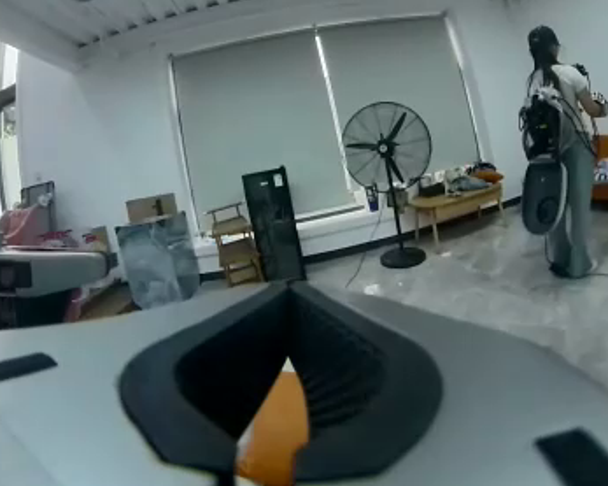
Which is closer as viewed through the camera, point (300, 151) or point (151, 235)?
point (151, 235)

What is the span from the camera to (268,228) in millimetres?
2276

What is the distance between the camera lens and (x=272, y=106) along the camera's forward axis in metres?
2.534

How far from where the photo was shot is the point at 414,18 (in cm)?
230.1

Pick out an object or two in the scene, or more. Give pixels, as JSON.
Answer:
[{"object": "pillow", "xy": [277, 434]}]

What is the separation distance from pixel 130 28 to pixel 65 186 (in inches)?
80.24

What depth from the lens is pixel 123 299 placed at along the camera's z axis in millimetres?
2333

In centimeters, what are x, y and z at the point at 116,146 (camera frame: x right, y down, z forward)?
(-210.0, -94.4, 241.0)

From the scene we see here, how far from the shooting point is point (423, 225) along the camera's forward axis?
276.7 centimetres

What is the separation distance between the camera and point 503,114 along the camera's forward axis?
8.182 ft

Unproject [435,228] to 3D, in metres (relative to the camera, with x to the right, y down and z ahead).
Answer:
(1.195, -0.082, 2.327)

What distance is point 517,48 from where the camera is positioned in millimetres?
2233

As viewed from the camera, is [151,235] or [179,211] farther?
[179,211]

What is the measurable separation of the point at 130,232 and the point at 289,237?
1.416 meters

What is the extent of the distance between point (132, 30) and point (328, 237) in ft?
10.478

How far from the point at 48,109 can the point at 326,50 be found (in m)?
3.595

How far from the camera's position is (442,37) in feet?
7.826

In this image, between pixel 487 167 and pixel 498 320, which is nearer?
pixel 498 320
